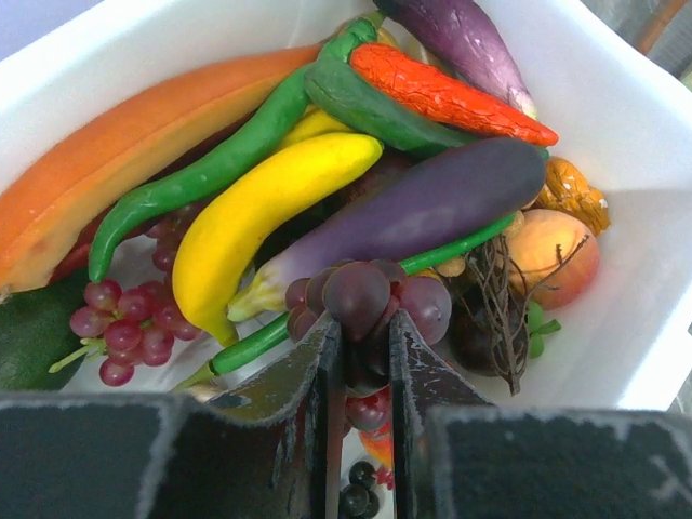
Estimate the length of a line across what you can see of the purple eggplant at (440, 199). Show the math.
Actual size ≈ 17.8 cm
Edge pixels: (261, 282), (541, 154)
Size in the image = √((541 − 261)² + (282 − 154)²) = 308 px
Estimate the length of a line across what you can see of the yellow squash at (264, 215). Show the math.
Actual size ≈ 13.3 cm
Edge pixels: (185, 317), (330, 133)
Size in the image = √((330 − 185)² + (317 − 133)²) = 234 px
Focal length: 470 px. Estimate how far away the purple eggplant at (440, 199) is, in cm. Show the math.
Distance from the camera = focal length × actual size / size in the image = 470 × 17.8 / 308 = 27.2 cm
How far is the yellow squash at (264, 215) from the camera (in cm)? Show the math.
Distance from the camera = focal length × actual size / size in the image = 470 × 13.3 / 234 = 26.7 cm
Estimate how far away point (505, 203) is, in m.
0.27
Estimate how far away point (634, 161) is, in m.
0.32
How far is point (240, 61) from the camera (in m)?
0.28
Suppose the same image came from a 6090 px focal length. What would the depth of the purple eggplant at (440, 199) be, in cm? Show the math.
Distance from the camera = focal length × actual size / size in the image = 6090 × 17.8 / 308 = 352.0 cm
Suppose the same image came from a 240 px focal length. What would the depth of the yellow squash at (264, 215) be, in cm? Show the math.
Distance from the camera = focal length × actual size / size in the image = 240 × 13.3 / 234 = 13.6 cm
